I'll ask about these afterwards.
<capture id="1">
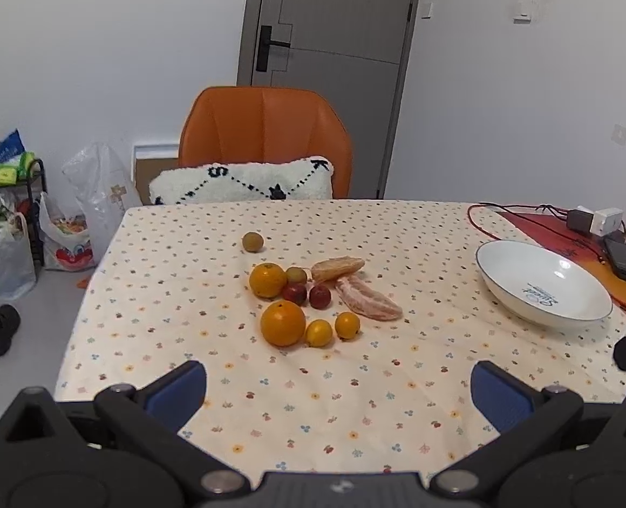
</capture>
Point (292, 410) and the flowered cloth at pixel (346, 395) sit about 5 centimeters from each other.
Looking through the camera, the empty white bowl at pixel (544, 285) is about 51 centimeters away.
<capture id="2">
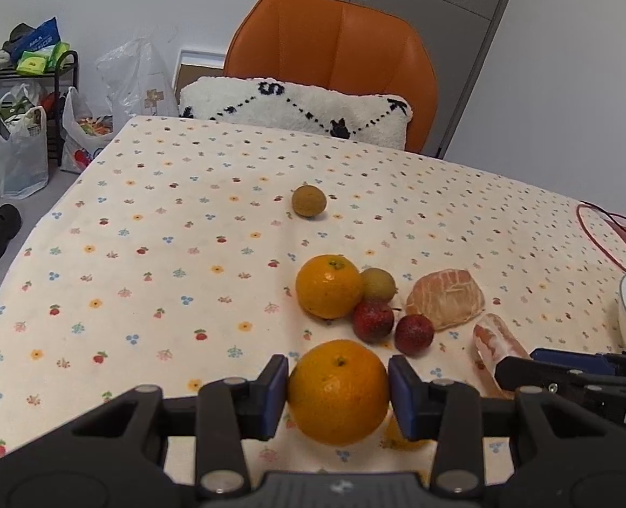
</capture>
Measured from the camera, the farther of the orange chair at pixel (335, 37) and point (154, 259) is the orange chair at pixel (335, 37).
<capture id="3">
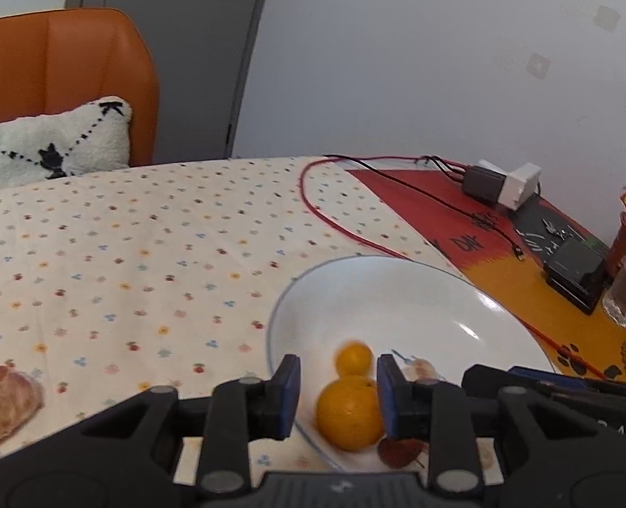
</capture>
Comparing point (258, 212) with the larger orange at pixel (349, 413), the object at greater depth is point (258, 212).
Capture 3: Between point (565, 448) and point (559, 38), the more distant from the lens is point (559, 38).
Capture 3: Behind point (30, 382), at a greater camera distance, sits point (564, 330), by 19 centimeters.
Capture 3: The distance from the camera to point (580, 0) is 58 centimeters.
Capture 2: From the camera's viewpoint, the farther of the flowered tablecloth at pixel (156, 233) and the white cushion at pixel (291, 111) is the white cushion.
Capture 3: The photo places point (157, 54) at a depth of 150 centimeters.
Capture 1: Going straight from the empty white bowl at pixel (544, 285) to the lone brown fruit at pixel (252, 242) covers 42 centimeters.
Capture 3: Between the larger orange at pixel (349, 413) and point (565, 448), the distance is 14 centimeters.
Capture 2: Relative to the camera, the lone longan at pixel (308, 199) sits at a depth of 32 centimeters.
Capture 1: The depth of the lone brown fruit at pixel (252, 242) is 52 centimeters.
